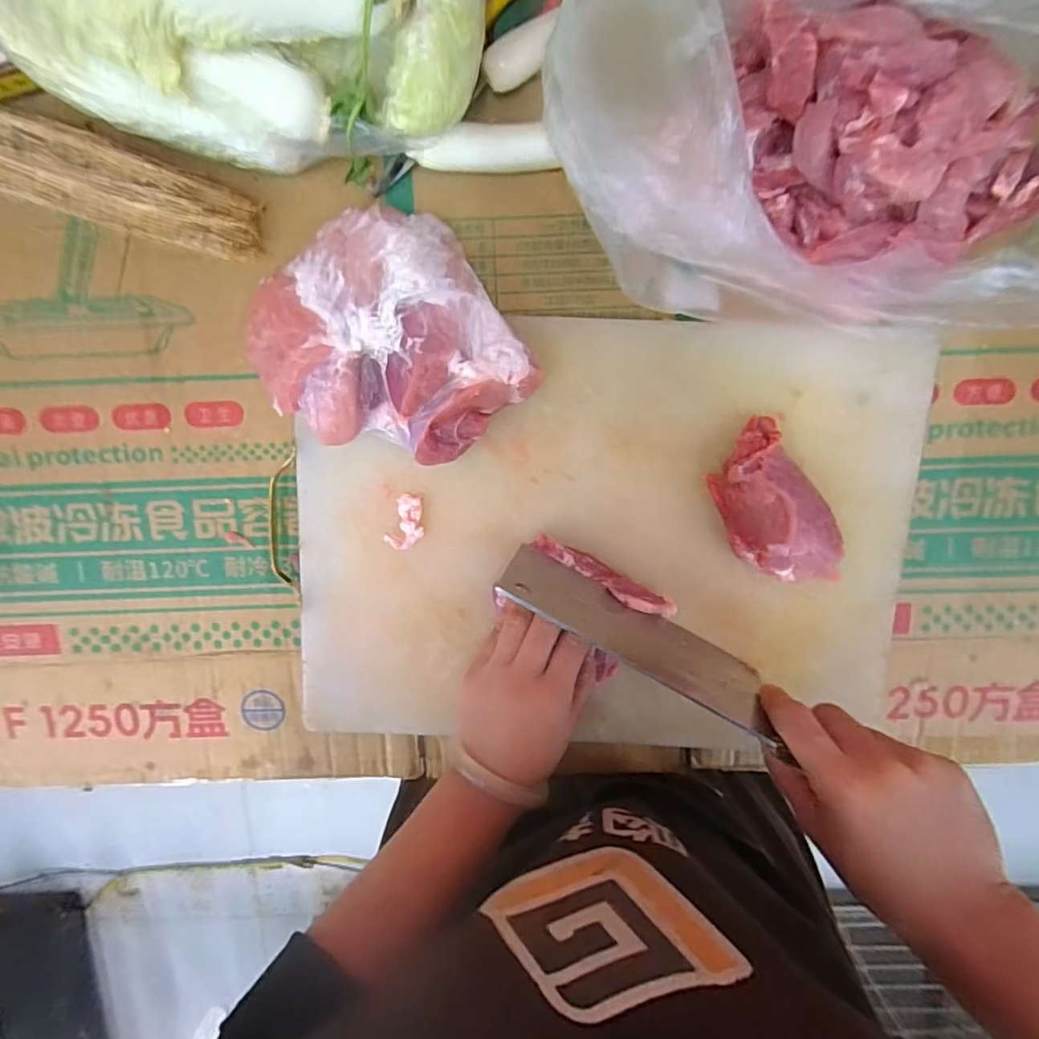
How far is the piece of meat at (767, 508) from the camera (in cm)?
37.8
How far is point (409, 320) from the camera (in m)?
0.330
